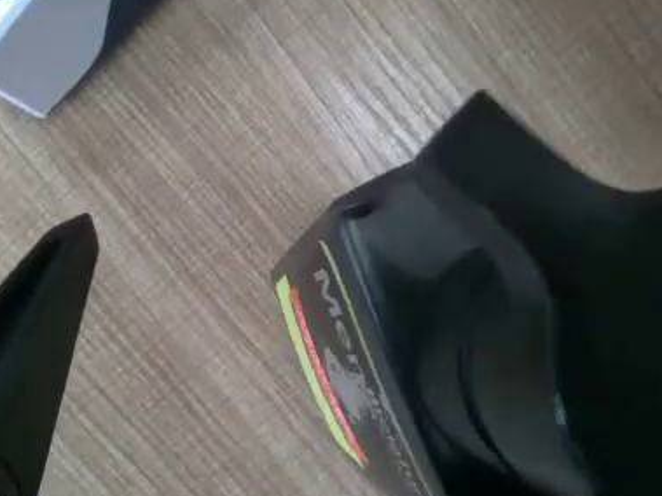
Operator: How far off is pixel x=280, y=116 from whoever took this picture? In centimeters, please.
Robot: 17.5
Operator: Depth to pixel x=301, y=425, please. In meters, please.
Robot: 0.183
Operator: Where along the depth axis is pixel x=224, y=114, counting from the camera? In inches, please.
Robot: 6.8
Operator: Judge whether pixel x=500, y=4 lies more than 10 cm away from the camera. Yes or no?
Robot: yes
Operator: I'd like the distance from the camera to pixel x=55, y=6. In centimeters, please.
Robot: 12.5
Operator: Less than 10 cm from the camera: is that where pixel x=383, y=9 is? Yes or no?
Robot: no
